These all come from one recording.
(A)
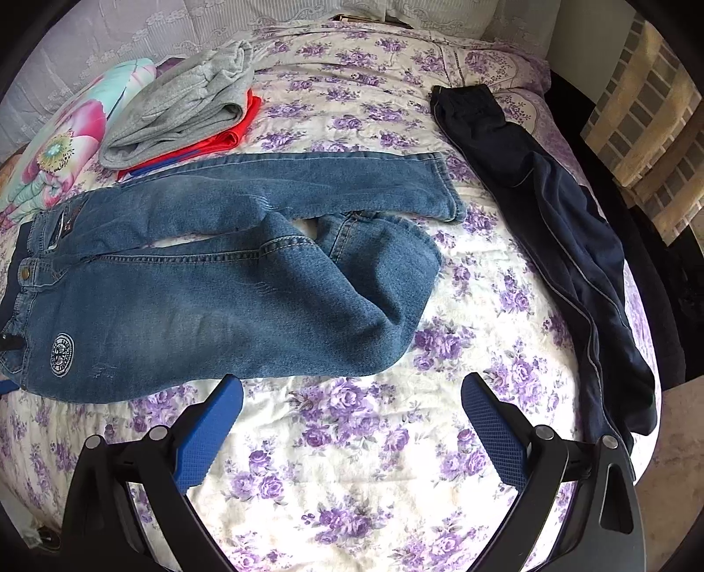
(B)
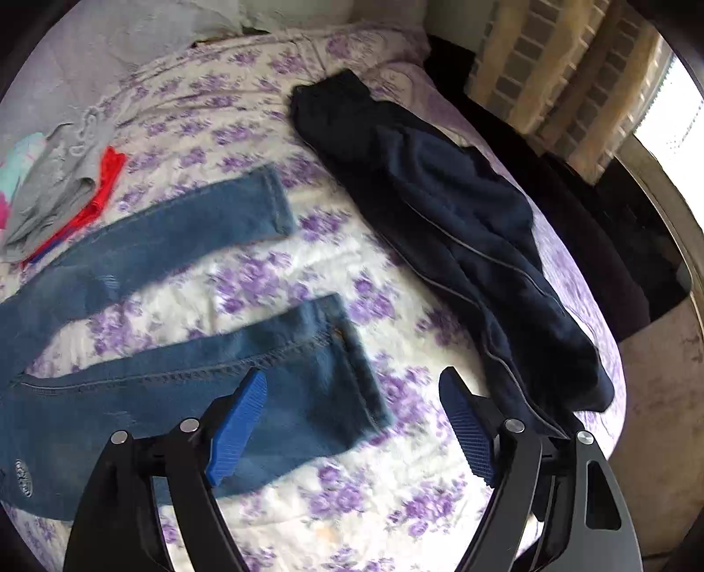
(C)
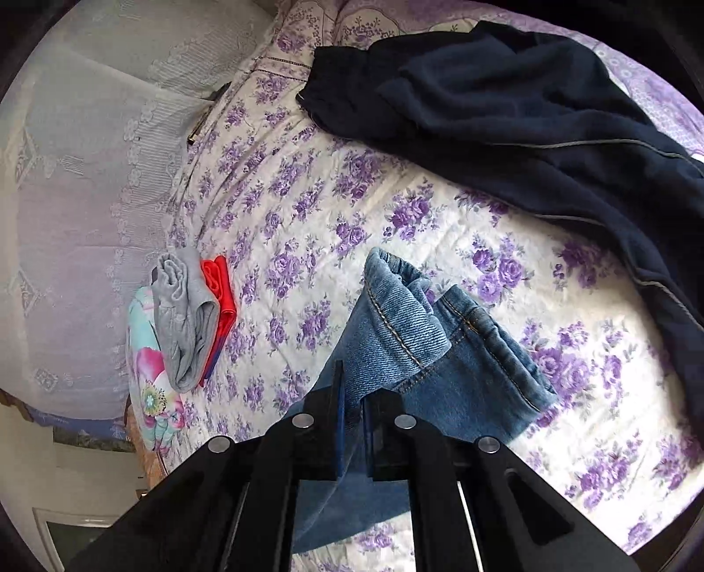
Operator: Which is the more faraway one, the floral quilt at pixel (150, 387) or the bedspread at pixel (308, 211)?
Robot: the floral quilt
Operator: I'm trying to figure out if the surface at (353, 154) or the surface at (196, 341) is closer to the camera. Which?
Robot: The surface at (353, 154), by the look of it.
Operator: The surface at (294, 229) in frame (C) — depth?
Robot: It's roughly 0.355 metres from the lens.
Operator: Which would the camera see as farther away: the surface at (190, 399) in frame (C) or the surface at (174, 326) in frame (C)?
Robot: The surface at (190, 399) in frame (C) lies farther out.
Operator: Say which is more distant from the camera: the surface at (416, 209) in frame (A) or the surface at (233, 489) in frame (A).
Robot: The surface at (416, 209) in frame (A) is farther.
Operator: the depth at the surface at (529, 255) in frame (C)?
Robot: Around 0.170 metres.
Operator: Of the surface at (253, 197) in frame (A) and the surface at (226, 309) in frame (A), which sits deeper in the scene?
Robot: The surface at (253, 197) in frame (A) is deeper.
